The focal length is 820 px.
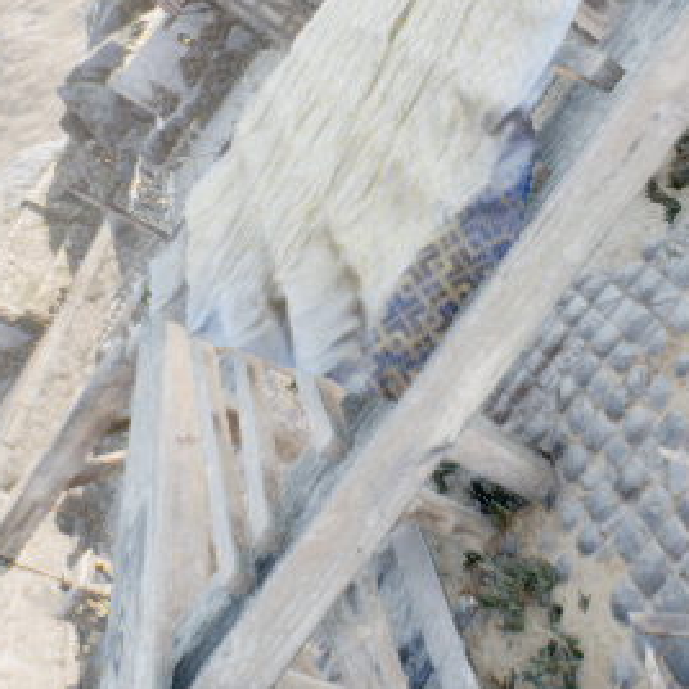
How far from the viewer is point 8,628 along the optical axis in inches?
884

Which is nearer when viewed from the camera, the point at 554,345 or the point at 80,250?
the point at 554,345

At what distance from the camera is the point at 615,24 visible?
1902mm

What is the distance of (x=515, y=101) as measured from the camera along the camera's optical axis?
73.6 inches

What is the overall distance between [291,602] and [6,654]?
21.7 meters

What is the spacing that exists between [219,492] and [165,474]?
25.0 inches

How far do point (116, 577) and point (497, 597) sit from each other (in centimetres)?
342

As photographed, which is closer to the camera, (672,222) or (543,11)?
(543,11)

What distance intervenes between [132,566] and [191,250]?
1597 mm

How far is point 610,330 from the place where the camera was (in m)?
6.01

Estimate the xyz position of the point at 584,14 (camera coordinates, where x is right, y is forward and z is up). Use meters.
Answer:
(1.39, 4.36, 1.90)

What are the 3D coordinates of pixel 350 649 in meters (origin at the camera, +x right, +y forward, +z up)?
(0.03, 2.43, -0.77)

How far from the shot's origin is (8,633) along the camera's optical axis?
22296 millimetres

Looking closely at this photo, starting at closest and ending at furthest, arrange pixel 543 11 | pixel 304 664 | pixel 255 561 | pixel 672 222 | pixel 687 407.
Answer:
pixel 543 11 < pixel 255 561 < pixel 304 664 < pixel 687 407 < pixel 672 222

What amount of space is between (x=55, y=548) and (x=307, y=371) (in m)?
26.1

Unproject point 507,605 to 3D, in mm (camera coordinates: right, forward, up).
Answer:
(1095, 5799, -1621)

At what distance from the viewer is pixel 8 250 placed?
35680 mm

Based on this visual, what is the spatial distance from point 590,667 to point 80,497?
24466mm

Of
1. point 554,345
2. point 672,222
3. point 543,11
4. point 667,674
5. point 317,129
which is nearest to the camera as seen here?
point 543,11

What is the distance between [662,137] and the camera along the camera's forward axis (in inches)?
71.5

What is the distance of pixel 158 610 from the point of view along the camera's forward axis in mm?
2576

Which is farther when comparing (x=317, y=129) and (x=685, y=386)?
(x=685, y=386)

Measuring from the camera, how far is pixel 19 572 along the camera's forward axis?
24568 millimetres
